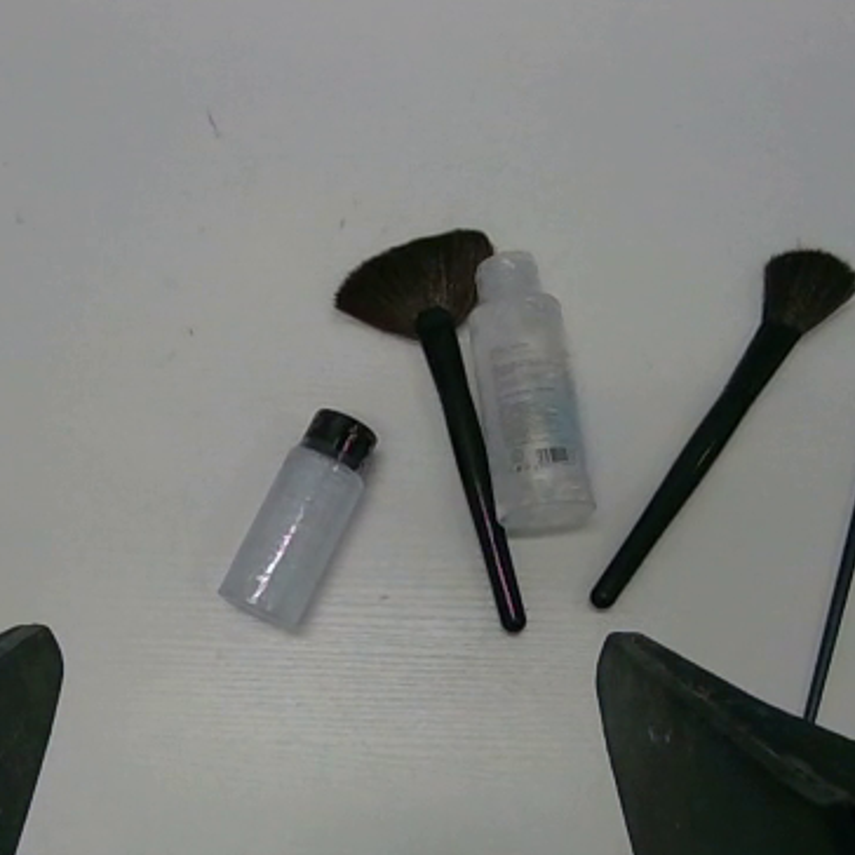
**Would nudging the black cap near x=337, y=435 rightward in the camera's view give it more room from the round-headed black brush near x=806, y=283?**
No

**A person stands in front of the camera, facing it. Which of their hands, left or right, is nearer to the black-capped vial near x=285, y=553?**
Right

**If the wrist camera rolled 180 degrees about its lens axis, on which side of the black-capped vial near x=285, y=553 would the round-headed black brush near x=806, y=283 appear, left or right?**
Left

